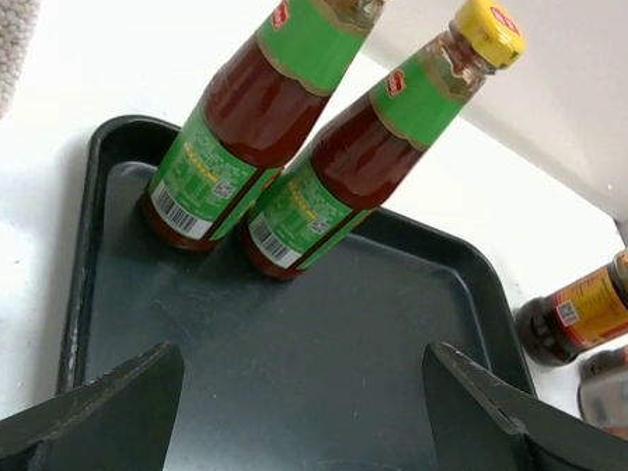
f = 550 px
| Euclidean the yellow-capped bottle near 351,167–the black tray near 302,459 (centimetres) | 15.6 |
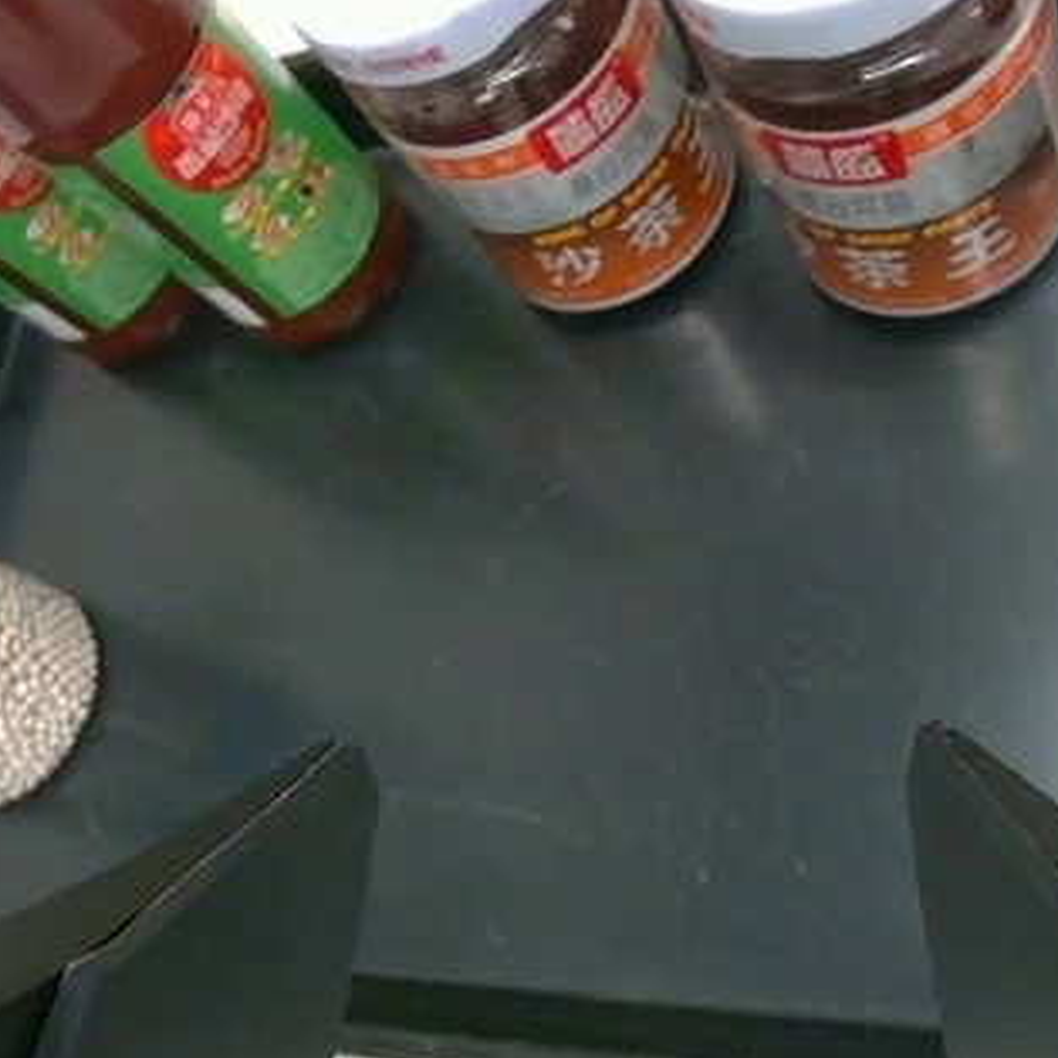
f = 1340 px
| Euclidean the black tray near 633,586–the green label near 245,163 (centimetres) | 12.3 |
